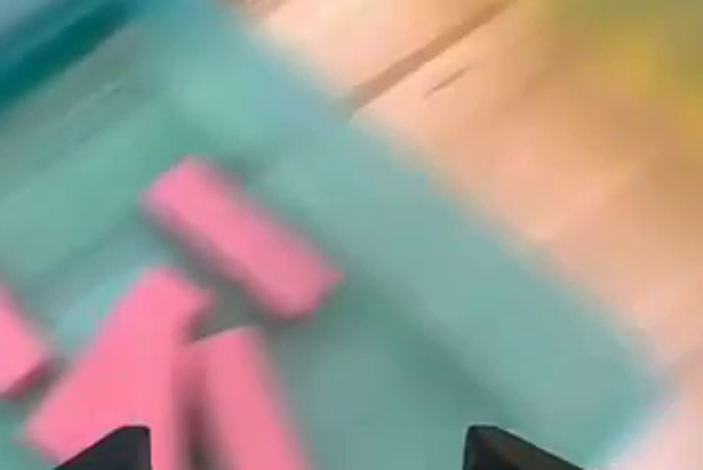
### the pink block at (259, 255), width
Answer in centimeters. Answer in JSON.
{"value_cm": 2.8}

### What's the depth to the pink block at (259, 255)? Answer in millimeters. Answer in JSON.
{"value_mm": 275}

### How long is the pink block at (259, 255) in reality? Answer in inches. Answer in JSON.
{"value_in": 3.1}

